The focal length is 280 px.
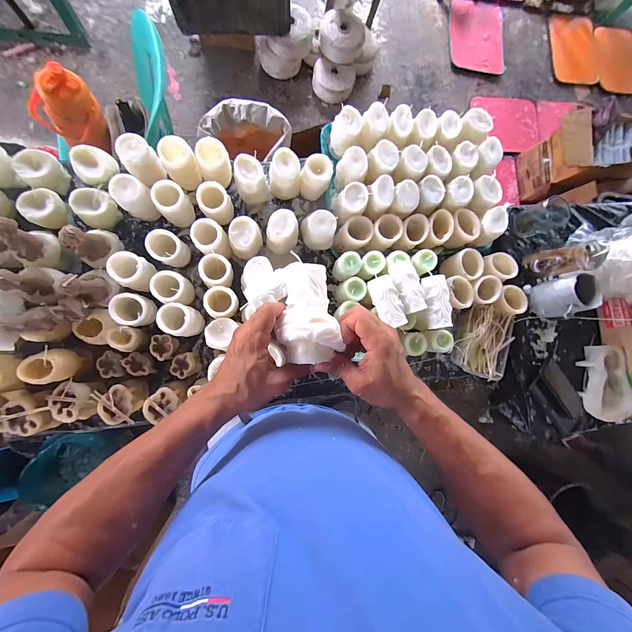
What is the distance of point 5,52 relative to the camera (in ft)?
3.996

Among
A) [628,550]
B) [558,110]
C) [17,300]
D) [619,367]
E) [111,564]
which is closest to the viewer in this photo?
[111,564]

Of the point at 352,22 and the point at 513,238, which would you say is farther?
the point at 352,22

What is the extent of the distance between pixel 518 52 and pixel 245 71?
1.520 metres

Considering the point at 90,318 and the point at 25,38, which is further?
the point at 25,38

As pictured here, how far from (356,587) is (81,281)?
1.973 feet

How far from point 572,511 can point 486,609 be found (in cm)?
177.5

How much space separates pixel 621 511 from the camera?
133.7 cm

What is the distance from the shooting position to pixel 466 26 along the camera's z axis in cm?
155.3

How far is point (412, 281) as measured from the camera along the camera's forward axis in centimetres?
57.3

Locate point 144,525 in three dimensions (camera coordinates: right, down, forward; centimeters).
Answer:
(-18.1, 22.1, 29.8)

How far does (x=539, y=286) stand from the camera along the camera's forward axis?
0.685 meters

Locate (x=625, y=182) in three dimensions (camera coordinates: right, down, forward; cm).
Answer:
(140.5, -60.8, 128.4)

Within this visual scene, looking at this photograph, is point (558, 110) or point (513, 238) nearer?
point (513, 238)

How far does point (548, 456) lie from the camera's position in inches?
56.36

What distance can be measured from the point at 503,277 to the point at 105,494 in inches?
32.09

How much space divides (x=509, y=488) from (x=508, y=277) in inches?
20.59

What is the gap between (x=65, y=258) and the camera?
1.904 ft

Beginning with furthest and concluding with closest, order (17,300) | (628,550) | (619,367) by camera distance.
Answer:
(628,550) → (619,367) → (17,300)

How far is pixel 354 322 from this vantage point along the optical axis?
32.3cm

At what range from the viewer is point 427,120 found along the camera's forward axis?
646 mm

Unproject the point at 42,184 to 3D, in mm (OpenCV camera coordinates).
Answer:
(-540, -261, 559)

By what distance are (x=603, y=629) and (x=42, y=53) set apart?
2279 mm
